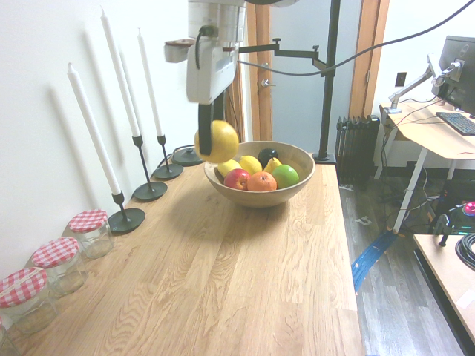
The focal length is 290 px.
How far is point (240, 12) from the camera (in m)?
0.419
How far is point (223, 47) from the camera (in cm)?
44.1
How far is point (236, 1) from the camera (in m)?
0.407
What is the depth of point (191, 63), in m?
0.390
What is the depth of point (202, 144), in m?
0.503
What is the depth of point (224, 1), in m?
0.400
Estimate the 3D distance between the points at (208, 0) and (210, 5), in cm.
0.6
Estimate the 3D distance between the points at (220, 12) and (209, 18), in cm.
1.7
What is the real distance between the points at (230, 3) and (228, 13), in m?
0.013
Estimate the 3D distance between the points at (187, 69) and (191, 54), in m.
0.020
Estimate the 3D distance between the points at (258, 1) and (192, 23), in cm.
13.3
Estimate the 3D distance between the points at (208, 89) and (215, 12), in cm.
10.8
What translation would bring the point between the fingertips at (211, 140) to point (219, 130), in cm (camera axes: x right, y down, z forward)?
1.2, -2.2, 2.5
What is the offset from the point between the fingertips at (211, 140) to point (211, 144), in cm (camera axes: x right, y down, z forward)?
0.4, 1.2, -4.3
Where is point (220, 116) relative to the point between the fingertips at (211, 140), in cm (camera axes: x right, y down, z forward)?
1.4, -4.8, 1.1
